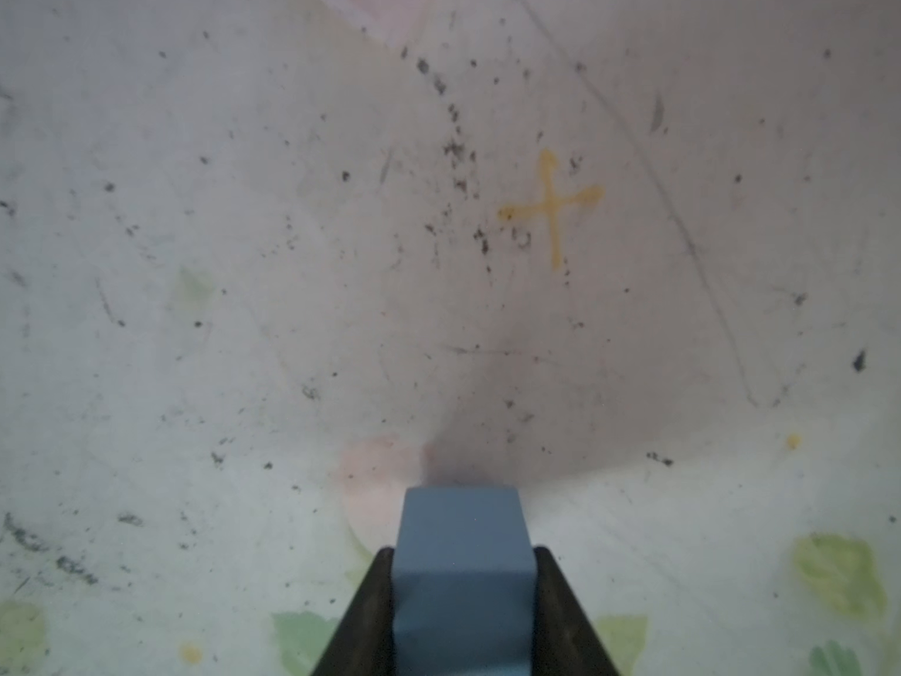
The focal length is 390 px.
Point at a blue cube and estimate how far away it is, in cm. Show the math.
Position in the image: (465, 564)
Edges: (391, 581), (536, 581)
Size in pixels = 536 - 391 = 145 px
True size ≈ 3.0 cm
Distance from the camera = focal length * true size / size in pixels = 390 * 3.0 / 145 = 8.1 cm
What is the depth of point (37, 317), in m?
0.10
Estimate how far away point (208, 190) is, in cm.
9.8
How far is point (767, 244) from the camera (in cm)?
10.2
